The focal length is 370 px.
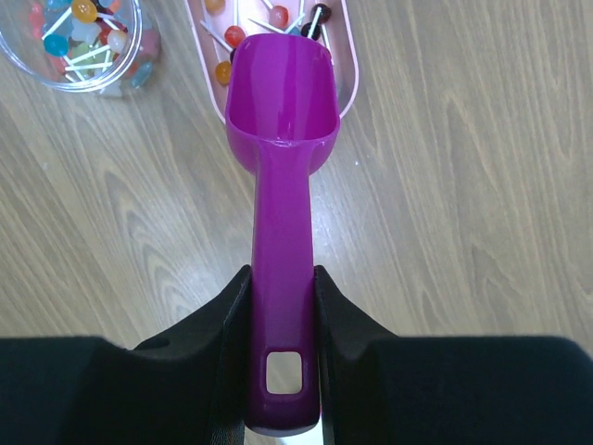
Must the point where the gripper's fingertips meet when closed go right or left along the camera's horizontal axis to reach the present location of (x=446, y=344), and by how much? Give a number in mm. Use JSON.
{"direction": "right", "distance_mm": 20}

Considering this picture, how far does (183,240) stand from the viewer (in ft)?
1.003

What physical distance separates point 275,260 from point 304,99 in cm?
9.9

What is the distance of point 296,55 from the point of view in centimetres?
18.2

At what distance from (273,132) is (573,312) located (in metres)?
0.380

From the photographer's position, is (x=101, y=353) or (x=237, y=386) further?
(x=237, y=386)

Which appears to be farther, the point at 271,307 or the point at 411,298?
the point at 411,298

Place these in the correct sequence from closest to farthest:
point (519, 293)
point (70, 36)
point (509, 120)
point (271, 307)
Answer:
point (271, 307)
point (70, 36)
point (509, 120)
point (519, 293)

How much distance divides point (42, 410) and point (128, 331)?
32.7 cm

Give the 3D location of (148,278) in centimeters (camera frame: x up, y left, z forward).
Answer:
(-4.6, 12.9, 31.0)

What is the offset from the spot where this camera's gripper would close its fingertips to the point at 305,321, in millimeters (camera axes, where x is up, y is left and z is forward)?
(-12, -8, -31)

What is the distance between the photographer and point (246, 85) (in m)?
0.185

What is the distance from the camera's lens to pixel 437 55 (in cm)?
29.3

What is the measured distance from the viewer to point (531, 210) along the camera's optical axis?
33.9 centimetres

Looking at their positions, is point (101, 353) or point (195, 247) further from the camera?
point (195, 247)

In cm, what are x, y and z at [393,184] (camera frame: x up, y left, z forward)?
(3.5, -8.2, 31.6)

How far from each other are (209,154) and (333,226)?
12.0cm

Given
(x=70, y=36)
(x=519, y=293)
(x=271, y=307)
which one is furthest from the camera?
(x=519, y=293)

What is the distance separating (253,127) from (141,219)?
159mm

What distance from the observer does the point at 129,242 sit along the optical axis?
0.986 feet

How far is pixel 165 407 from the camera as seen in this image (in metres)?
0.053

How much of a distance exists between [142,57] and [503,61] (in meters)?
0.284

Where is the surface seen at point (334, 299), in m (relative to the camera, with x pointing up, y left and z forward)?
(-0.022, -0.010, 0.106)

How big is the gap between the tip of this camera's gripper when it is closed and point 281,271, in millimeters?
25

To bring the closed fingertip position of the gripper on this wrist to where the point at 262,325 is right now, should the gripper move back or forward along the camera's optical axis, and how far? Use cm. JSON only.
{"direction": "back", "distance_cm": 3.3}

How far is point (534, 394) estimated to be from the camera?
3.1 cm

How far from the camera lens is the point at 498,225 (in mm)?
339
